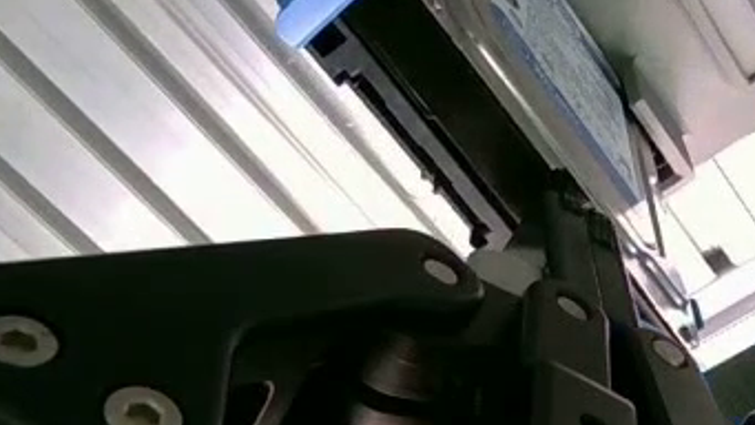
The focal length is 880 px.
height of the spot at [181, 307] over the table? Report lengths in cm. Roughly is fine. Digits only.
23

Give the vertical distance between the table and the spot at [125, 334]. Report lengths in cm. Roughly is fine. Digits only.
23

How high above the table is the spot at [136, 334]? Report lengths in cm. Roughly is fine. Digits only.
23

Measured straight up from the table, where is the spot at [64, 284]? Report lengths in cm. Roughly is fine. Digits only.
23

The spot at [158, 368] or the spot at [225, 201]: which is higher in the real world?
spot at [158, 368]

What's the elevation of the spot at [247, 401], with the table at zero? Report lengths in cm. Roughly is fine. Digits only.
22

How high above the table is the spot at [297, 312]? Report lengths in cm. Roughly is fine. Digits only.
22

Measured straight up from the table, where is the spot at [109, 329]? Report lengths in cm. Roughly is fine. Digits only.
23

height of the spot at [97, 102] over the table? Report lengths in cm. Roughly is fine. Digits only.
0

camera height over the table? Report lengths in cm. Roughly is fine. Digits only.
30

